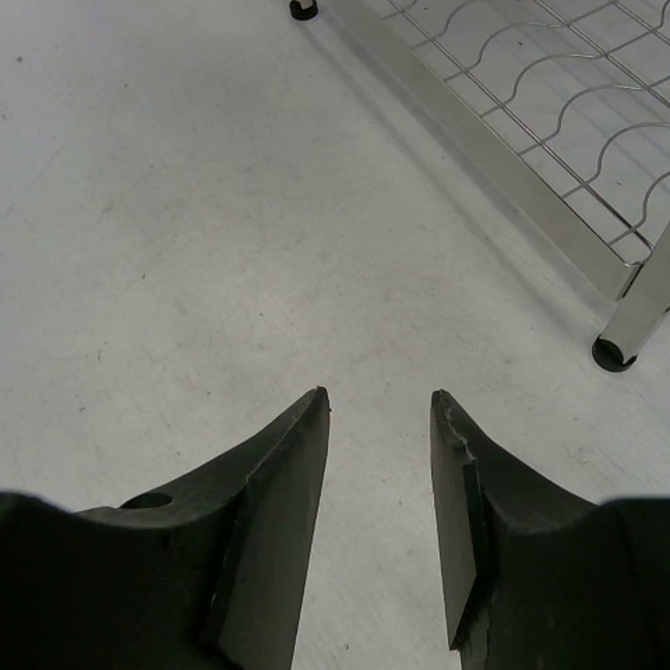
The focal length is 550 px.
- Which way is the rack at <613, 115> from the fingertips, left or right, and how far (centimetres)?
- right by 15.5 cm
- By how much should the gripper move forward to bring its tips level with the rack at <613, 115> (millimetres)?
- roughly 288 mm
